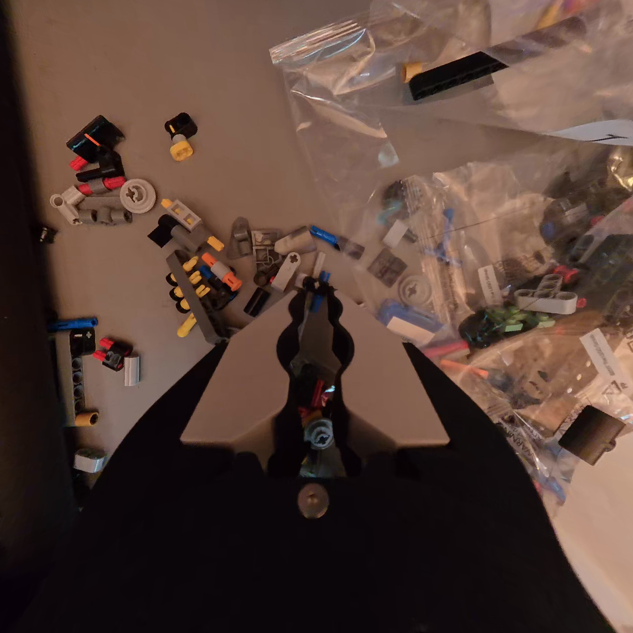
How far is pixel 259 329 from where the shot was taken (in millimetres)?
100

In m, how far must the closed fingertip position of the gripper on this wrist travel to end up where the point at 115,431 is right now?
0.145

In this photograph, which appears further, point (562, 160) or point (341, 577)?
point (562, 160)

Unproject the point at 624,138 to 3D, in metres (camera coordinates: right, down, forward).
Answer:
(0.156, -0.090, 0.135)

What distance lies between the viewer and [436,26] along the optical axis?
14.8 cm

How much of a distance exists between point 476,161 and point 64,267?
0.242 metres

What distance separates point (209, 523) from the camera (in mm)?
46

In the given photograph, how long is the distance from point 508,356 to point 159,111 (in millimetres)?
226

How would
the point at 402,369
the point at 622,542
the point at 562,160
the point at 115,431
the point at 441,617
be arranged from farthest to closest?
the point at 115,431
the point at 562,160
the point at 622,542
the point at 402,369
the point at 441,617

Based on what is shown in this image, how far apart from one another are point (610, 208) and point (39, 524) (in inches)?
13.15

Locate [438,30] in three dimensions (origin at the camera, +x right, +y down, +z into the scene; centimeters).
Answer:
(6.8, -15.9, 14.8)

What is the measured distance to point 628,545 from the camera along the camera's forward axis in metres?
0.114

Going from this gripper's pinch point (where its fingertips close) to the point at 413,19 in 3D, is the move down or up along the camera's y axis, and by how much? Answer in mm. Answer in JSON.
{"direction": "up", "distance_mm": 151}

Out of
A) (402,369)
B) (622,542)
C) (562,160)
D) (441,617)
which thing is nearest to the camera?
(441,617)

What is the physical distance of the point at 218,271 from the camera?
0.140m

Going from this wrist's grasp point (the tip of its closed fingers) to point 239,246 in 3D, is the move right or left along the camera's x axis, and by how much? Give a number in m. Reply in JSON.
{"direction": "left", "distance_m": 0.044}

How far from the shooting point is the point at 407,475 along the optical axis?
0.061 m

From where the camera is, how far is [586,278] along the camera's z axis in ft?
0.417

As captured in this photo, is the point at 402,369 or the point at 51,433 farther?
the point at 51,433

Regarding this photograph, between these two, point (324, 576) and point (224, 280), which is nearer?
point (324, 576)

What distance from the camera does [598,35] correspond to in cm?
13.6

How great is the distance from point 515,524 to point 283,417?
0.052 metres

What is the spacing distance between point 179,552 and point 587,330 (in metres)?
0.170

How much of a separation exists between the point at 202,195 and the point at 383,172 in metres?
0.104

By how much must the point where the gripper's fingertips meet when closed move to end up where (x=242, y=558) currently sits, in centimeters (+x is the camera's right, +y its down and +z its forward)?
(-1.2, 5.3, -11.0)

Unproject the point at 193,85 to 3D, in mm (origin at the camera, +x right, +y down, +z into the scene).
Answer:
(-69, -129, 148)

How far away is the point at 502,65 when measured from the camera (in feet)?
0.468
